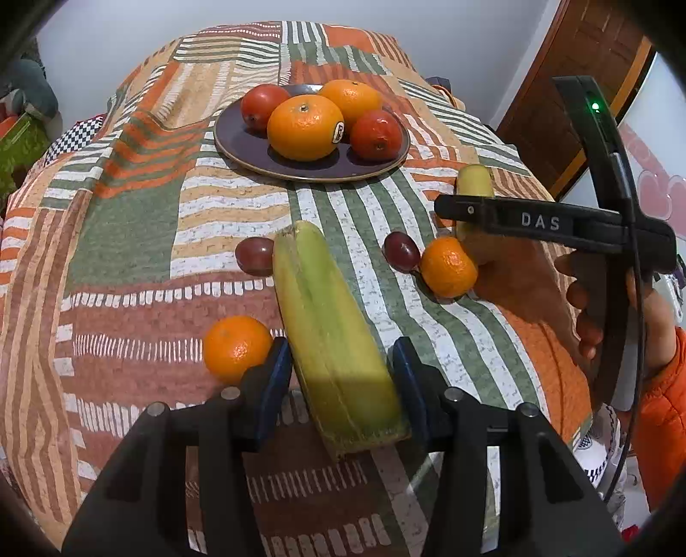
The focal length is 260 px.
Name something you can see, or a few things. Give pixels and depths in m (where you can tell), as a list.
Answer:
- greenish banana (335, 343): 0.102 m
- wooden door (549, 114)
- dark plate (257, 159): 0.193 m

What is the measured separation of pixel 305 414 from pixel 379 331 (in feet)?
0.19

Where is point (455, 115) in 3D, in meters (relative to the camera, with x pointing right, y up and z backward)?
(0.185, 0.266, -0.346)

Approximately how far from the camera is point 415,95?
0.38m

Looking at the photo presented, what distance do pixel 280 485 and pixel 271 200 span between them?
0.569 ft

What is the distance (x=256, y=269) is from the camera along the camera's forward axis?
0.470ft

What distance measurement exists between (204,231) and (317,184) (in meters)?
0.09

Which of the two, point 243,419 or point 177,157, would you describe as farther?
point 177,157

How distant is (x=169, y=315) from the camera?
0.406 feet

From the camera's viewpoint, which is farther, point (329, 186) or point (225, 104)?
point (225, 104)

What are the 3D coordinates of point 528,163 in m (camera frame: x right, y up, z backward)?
(1.433, 0.873, -1.533)

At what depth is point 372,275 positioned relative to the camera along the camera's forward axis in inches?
6.22

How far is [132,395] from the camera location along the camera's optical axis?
0.299 feet

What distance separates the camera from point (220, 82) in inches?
11.13

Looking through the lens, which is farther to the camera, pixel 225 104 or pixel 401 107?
pixel 401 107

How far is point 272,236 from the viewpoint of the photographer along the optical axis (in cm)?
16.2

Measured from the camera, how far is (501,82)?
52.73 inches
